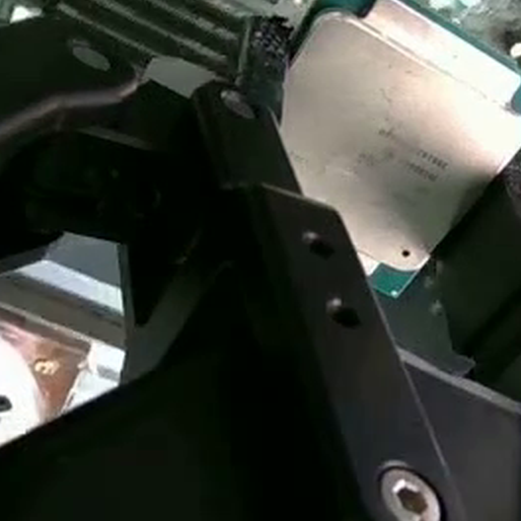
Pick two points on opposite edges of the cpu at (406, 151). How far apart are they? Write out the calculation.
True size ≈ 4.3 cm
Edge pixels: (285, 81), (479, 194)
Size in pixels = √((479 − 285)² + (194 − 81)²) = 225 px
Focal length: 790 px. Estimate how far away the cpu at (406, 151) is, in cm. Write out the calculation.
Depth = focal length × true size ÷ size in pixels = 790 × 4.3 ÷ 225 = 15.1 cm
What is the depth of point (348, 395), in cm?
7.3
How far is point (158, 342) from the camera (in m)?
0.10
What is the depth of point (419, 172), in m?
0.15
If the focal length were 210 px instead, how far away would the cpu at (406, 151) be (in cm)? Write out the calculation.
Depth = focal length × true size ÷ size in pixels = 210 × 4.3 ÷ 225 = 4.0 cm
